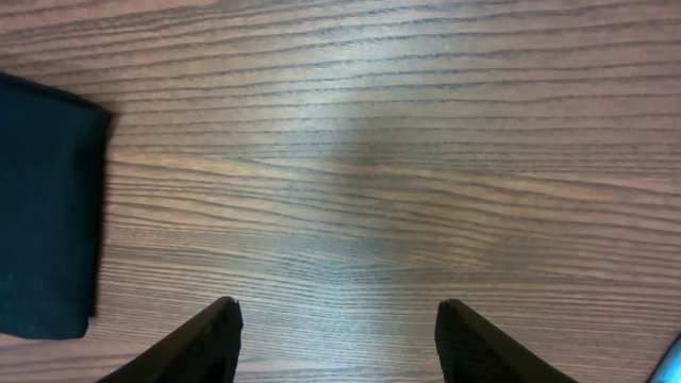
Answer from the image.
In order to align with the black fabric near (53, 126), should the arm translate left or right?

left

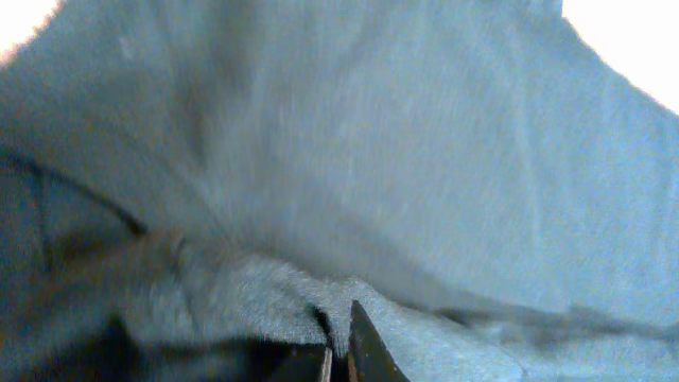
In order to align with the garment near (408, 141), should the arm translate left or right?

right

